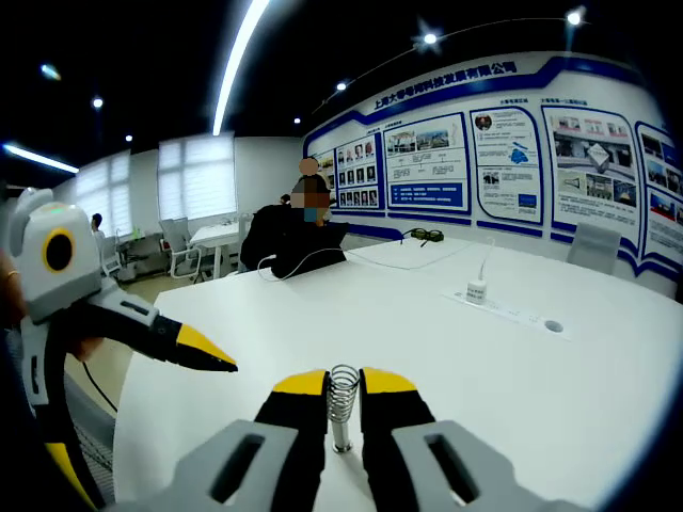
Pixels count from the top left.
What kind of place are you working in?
You're in an indoor office or showroom, with desks, chairs and large information boards on the wall.

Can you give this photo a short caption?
A gripper holds a metal spring over a white table in a bright office with display panels on the wall.

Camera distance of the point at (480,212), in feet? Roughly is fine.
6 feet

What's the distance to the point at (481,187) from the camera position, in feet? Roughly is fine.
6 feet

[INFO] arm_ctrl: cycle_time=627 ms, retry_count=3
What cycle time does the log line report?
627 ms

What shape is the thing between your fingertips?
It is a coiled, roughly cylindrical spiral of wire.

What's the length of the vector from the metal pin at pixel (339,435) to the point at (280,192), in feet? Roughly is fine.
16 feet

